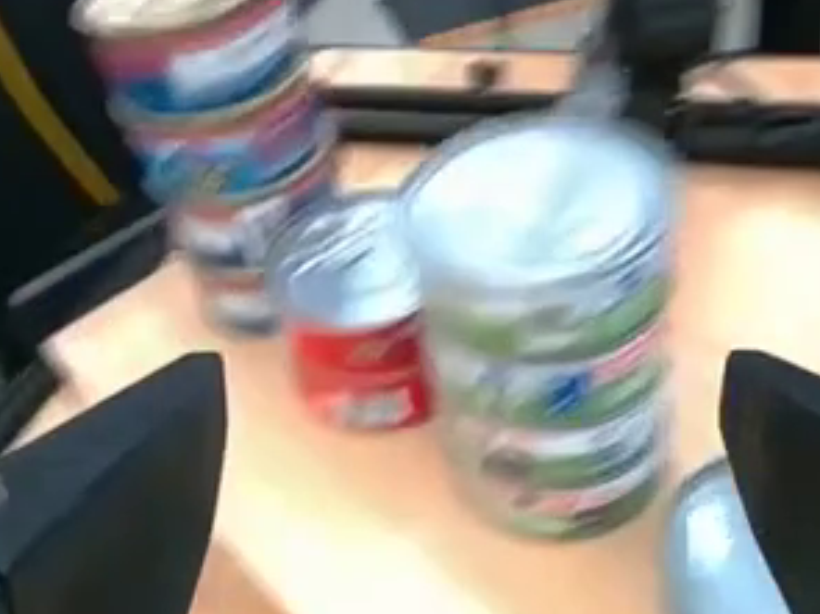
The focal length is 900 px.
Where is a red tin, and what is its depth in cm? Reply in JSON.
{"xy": [362, 318], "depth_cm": 35.2}
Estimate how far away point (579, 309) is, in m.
0.257
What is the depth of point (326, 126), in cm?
42.0
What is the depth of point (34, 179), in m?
1.932
